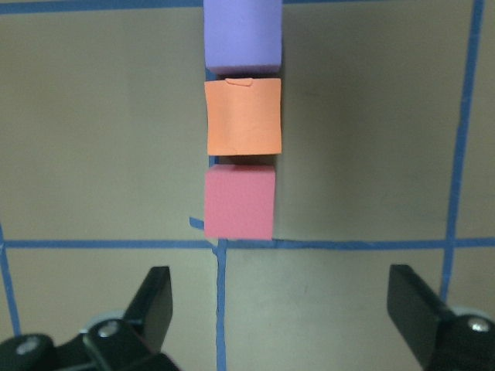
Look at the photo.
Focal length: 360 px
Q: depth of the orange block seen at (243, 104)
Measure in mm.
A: That's 298 millimeters.
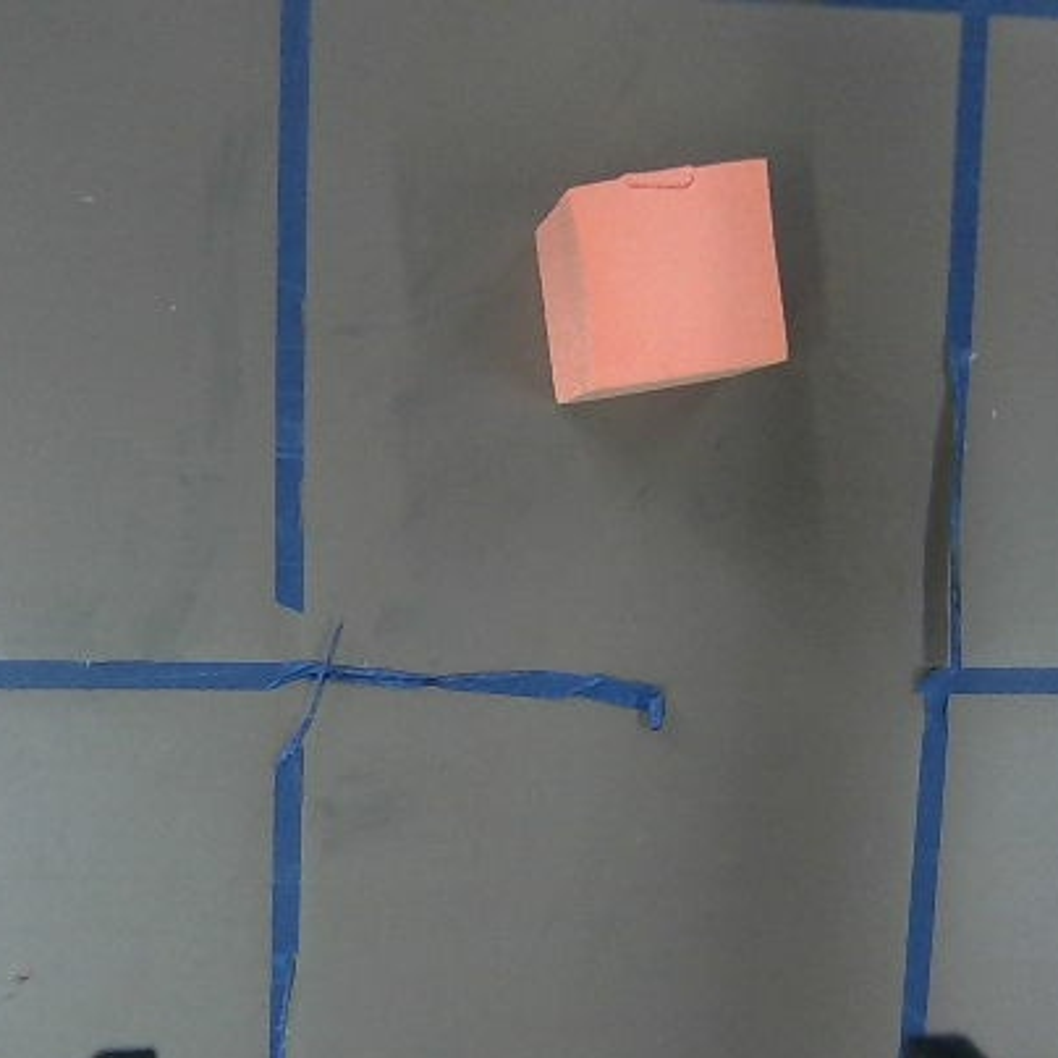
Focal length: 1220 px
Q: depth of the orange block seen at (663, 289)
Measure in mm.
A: That's 369 millimeters.
